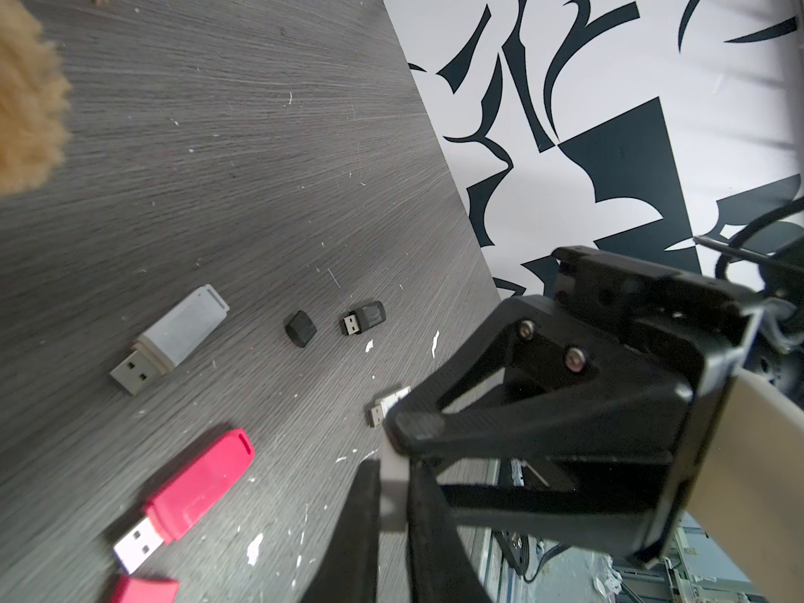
Q: After exchanging the two side halves of this picture, would the right half contain the pink usb drive located at (x=189, y=495)?
A: yes
Q: Poking the pink usb drive located at (x=189, y=495) so it moves toward the image's vertical centre line: left or right side?
A: left
Q: Does the pink usb drive located at (x=189, y=495) miss out on being the less distant of it and the small black usb drive located at (x=367, y=317) from the lens?
A: no
